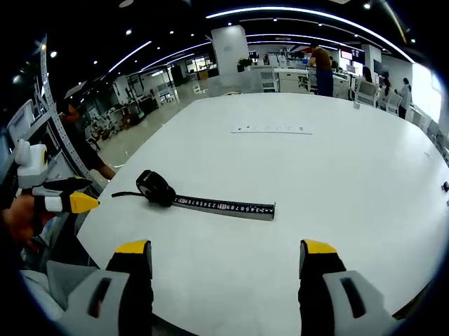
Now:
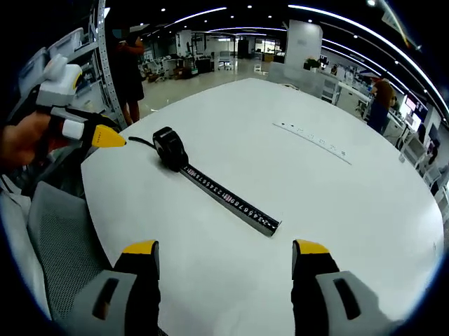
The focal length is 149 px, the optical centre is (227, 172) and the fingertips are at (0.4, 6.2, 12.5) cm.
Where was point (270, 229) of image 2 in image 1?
[269, 213]
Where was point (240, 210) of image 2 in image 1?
[237, 211]
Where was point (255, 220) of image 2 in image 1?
[253, 212]
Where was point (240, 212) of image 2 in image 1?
[238, 212]
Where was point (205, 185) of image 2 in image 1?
[200, 205]
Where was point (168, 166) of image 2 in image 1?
[159, 204]
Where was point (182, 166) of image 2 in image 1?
[172, 200]
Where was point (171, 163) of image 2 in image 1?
[162, 201]
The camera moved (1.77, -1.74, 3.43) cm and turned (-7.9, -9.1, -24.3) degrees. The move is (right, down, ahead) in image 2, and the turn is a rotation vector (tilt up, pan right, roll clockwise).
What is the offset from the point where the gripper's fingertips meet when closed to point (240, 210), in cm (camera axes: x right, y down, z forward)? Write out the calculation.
In image 1: (237, 211)
Lens distortion: small
Without the rotation = (237, 211) rotated by (7.9, 9.1, 24.3) degrees = (247, 196)
Shift in y = 196 − 210 = -14 px
Pixels from centre = 196 − 172 = 24 px
Depth = (focal length × move down − pixels from centre × move ahead) ÷ shift = (149 × (-1.74) − 24 × 3.43) ÷ (-14) = (-259.26 − 82.32) ÷ (-14) = -341.58 ÷ (-14) = 24.4 cm
Right of the camera = (x − centre x) × depth ÷ focal length = (240 − 227) × 24.4 ÷ 149 = 2.1 cm
Down from the camera = (y − centre y) × depth ÷ focal length = (210 − 172) × 24.4 ÷ 149 = 6.2 cm
Offset = (right, down, depth) − fingertips = (2.1, 6.2, 24.4) − (0.4, 6.2, 12.5) = (1.7, 0.0, 11.9) cm
Would closing now pinch that exact spot? no
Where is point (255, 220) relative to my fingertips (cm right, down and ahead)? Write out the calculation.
In image 1: (253, 212)
Lens distortion: small
Without the rotation = (253, 212) rotated by (7.9, 9.1, 24.3) degrees = (262, 204)
Shift in y = 204 − 220 = -16 px
Pixels from centre = 204 − 172 = 32 px
Depth = (focal length × move down − pixels from centre × move ahead) ÷ shift = (149 × (-1.74) − 32 × 3.43) ÷ (-16) = (-259.26 − 109.76) ÷ (-16) = -369.02 ÷ (-16) = 23.1 cm
Right of the camera ≈ 4.5 cm
Down from the camera ≈ 7.7 cm
Offset = (right, down, depth) − fingertips = (4.5, 7.7, 23.1) − (0.4, 6.2, 12.5) = (4.1, 1.5, 10.6) cm
Would closing now pinch that exact spot? no
